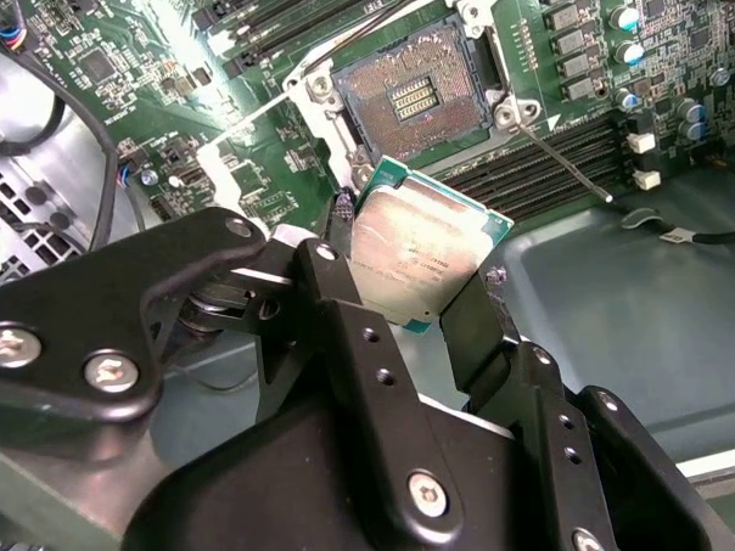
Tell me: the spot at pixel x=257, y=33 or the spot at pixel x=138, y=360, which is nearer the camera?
The spot at pixel x=138, y=360, by the look of it.
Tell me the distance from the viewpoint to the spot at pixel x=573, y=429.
I'd say 0.095 metres.
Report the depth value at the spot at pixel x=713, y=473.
About 0.132 metres.
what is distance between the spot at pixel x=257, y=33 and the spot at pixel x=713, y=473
Close to 0.222 metres.
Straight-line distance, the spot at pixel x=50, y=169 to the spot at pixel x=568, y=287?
0.269 metres or so.
